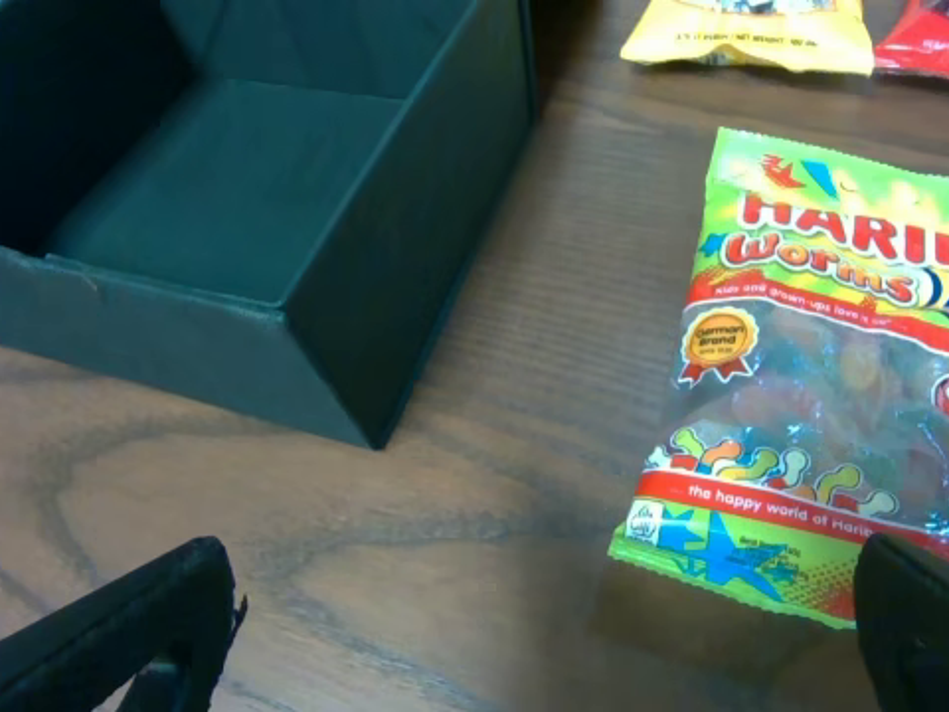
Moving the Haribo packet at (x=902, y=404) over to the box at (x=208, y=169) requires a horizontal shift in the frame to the left.
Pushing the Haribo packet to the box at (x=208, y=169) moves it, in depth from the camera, farther
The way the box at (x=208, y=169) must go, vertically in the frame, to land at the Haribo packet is down.
